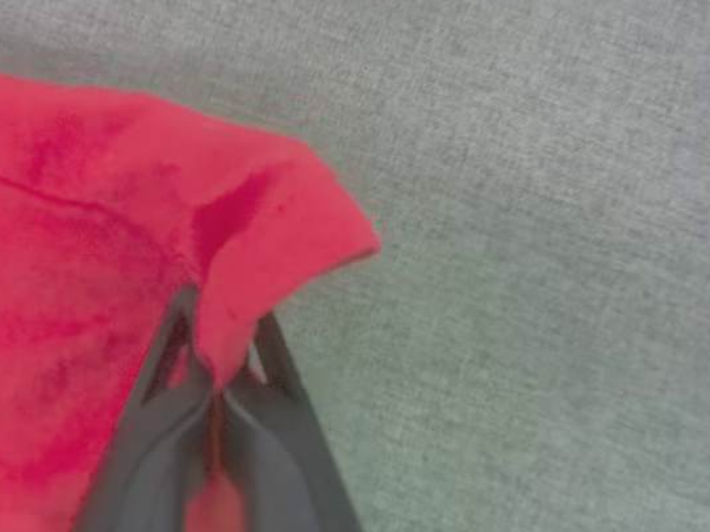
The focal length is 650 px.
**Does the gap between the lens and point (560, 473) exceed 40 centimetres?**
No

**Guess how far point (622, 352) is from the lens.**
Approximately 17.0 centimetres

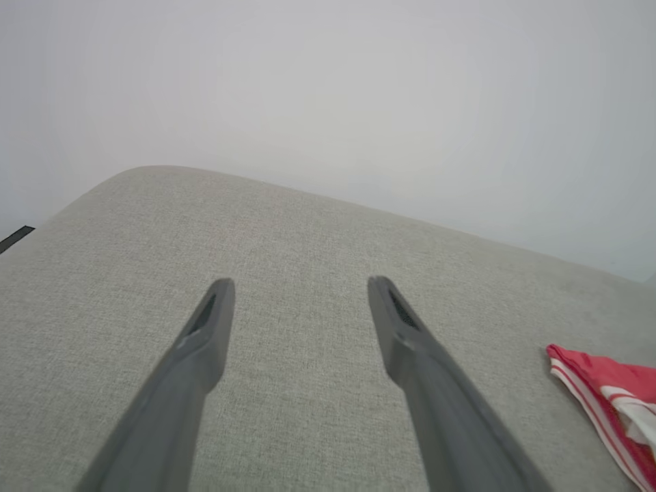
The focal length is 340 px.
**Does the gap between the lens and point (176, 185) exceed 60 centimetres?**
No

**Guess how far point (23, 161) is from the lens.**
Approximately 66.1 centimetres

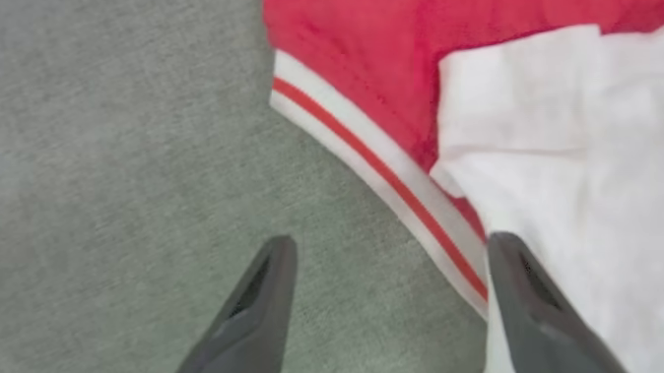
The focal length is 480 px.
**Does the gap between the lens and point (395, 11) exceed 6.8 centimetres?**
Yes

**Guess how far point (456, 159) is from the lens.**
Approximately 13.8 centimetres

